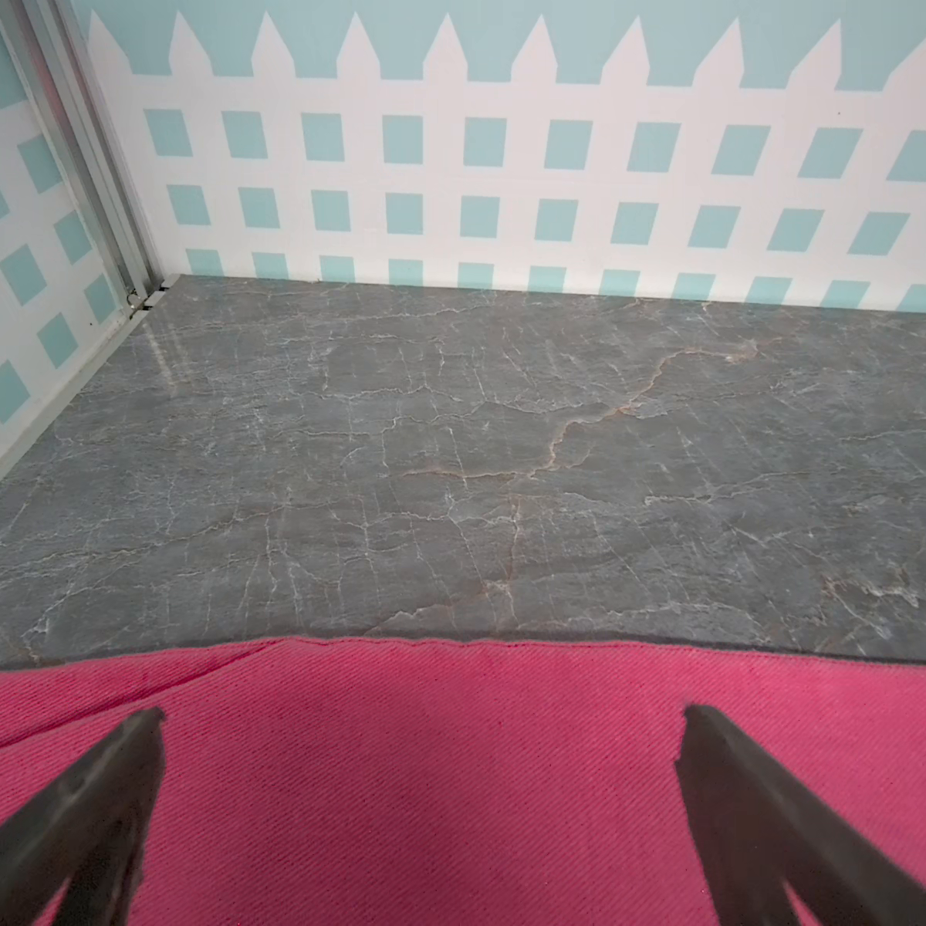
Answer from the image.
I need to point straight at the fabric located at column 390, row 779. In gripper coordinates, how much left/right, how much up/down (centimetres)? left 1.1 cm / down 8.6 cm
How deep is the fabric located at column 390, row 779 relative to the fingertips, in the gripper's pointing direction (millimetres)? 48 mm
